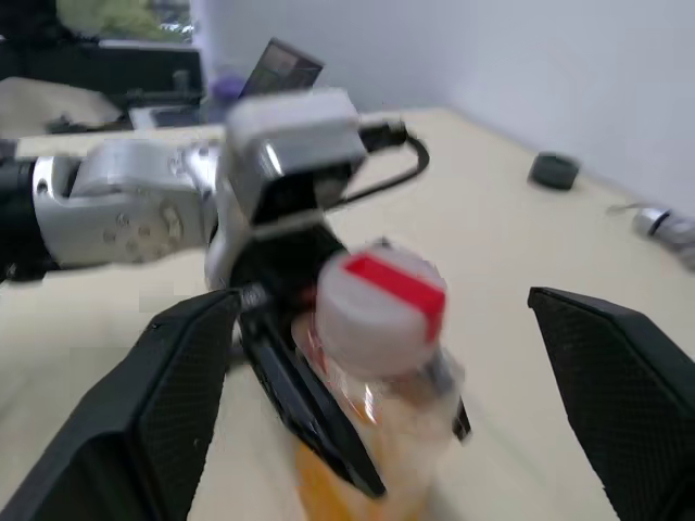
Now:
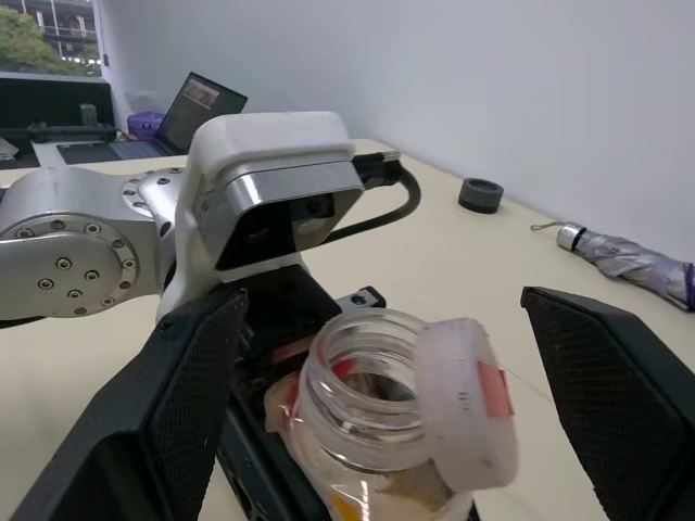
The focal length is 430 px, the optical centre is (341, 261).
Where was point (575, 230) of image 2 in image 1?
[655, 214]
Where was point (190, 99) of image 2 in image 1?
[269, 67]
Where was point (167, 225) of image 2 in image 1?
[209, 190]
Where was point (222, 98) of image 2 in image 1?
[299, 66]
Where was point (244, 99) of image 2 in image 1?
[320, 68]
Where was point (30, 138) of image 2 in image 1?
[129, 103]
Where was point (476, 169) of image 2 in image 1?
[557, 144]
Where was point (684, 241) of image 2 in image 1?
out of view
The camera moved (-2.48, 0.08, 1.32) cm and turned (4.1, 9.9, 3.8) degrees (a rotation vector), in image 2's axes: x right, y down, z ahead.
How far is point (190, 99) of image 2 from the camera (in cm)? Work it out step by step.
Match in image 1: (269, 67)
Lens distortion: small
Corrected for the turn = (269, 67) rotated by (-4.1, -9.9, -3.8) degrees = (181, 103)
Disparity in x = 181 - 190 = -9 px, too small to triangulate
Estimated depth: about 105.3 cm
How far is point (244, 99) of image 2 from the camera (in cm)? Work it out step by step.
Match in image 1: (320, 68)
Lens distortion: small
Corrected for the turn = (320, 68) rotated by (-4.1, -9.9, -3.8) degrees = (234, 104)
Disparity in x = 234 - 244 = -10 px
Pixels from centre = 234 - 341 = -107 px
Depth = (focal length * move right - pixels from centre * move ahead) / disparity = (430 * (-2.48) - (-107) * 1.32) / (-10) = (-1066.4 - (-141.24)) / (-10) = -925.16 / (-10) = 92.5 cm
